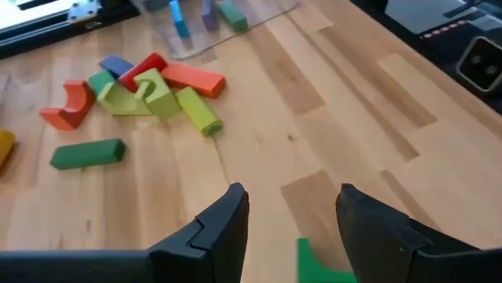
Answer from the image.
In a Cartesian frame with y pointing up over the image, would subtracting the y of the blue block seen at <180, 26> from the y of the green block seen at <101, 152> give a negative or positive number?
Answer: negative
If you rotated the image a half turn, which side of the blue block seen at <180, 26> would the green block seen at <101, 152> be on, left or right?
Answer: right
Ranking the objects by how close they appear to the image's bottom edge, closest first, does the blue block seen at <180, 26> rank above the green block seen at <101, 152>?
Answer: no
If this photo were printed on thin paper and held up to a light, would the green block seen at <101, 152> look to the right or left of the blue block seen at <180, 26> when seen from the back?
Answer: right
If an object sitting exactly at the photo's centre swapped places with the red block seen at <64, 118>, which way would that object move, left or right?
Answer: left
